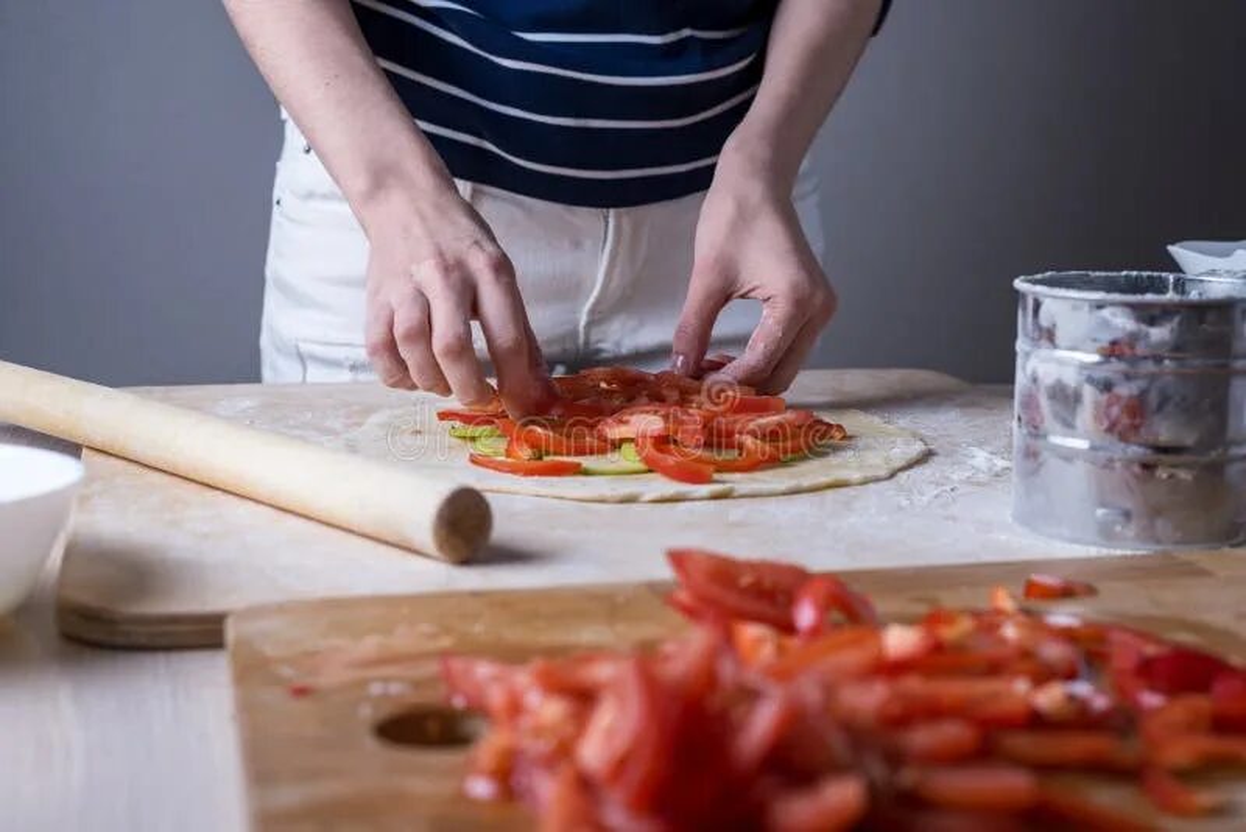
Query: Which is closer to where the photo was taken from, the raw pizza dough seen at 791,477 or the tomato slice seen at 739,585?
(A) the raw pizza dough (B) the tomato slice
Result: (B)
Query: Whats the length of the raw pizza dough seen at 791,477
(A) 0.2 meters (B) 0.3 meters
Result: (B)
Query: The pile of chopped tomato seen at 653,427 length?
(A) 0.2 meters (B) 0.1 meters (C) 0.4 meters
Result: (A)
